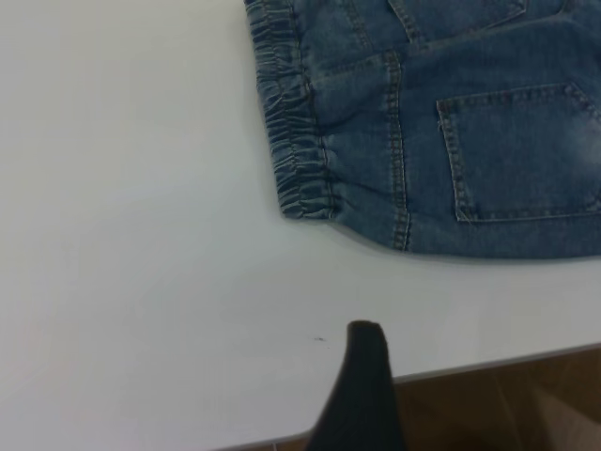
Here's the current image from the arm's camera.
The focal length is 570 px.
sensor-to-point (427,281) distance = 41.0 centimetres
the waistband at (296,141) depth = 44.0 centimetres
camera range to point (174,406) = 37.2 centimetres
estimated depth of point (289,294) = 41.0 centimetres
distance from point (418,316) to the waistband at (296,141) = 15.9 centimetres
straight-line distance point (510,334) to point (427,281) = 6.4 centimetres
